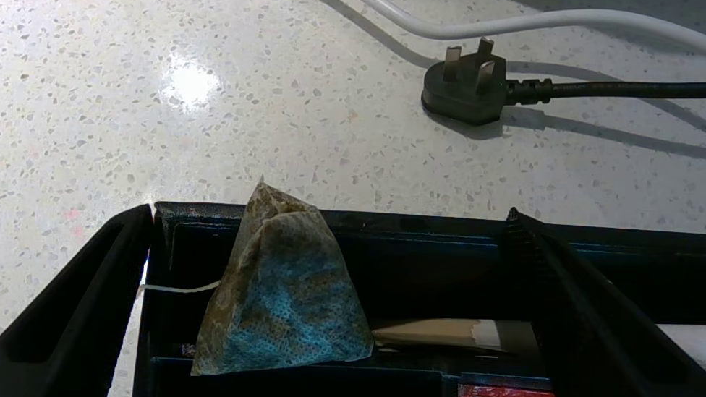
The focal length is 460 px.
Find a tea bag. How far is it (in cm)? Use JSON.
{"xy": [284, 321], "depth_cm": 10.7}
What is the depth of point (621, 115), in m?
0.24
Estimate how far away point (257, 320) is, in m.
0.10
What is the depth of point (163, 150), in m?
0.24
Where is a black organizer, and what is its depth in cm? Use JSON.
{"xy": [435, 267], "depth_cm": 12.5}
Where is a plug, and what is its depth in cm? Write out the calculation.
Position in the image: (464, 93)
Opposite edges: (426, 72), (506, 86)
Apparent span = sqrt((506 - 426)^2 + (86 - 72)^2) = 81 px
True span: about 3.9 cm
Distance from the camera = focal length * true span / apparent span = 460 * 3.9 / 81 = 22.1 cm
